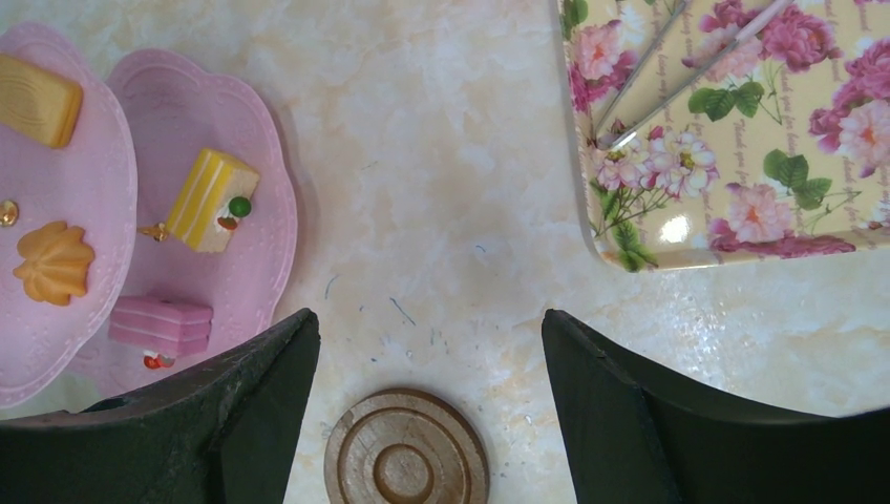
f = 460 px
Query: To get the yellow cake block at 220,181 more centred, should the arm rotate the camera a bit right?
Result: no
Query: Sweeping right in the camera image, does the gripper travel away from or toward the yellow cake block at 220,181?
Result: away from
